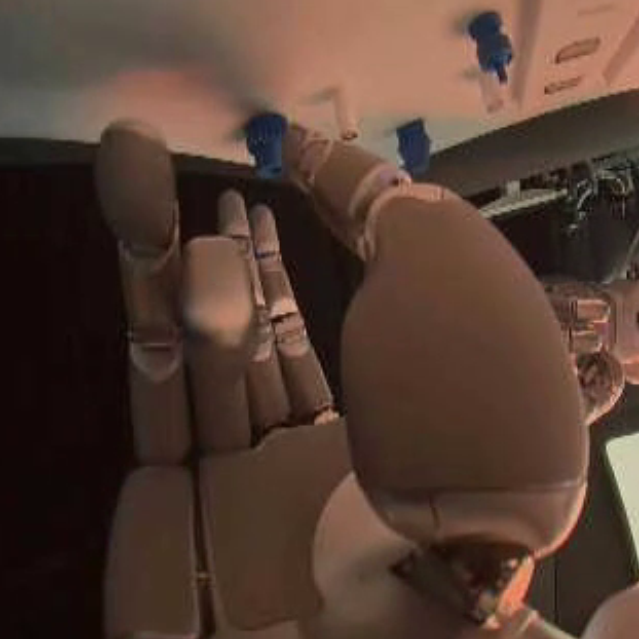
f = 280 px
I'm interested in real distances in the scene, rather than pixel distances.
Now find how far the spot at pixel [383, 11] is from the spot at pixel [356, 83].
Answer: Approx. 39 millimeters.
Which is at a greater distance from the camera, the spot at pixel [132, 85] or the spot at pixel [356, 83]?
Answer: The spot at pixel [356, 83].
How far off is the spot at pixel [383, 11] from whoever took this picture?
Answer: Approx. 63 millimeters.
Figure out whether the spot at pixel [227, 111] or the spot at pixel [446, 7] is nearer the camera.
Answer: The spot at pixel [446, 7].
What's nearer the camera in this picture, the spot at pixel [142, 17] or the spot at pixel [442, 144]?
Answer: The spot at pixel [142, 17].
